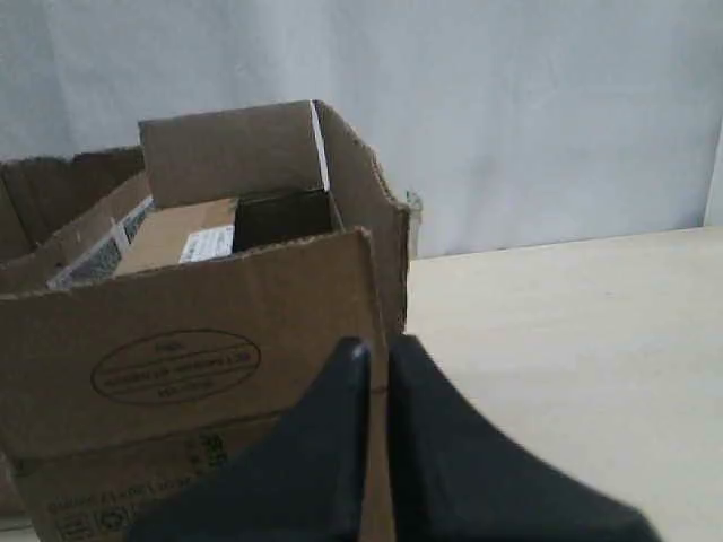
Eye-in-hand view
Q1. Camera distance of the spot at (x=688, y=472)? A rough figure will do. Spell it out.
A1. Thirty-six centimetres

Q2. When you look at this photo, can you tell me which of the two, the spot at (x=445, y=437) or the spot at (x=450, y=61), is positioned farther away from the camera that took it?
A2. The spot at (x=450, y=61)

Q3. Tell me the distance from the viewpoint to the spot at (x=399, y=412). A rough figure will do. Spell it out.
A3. Ten centimetres

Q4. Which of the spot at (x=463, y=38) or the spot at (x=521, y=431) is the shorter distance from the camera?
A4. The spot at (x=521, y=431)

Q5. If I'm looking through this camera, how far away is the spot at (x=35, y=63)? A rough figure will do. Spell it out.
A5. Sixty centimetres

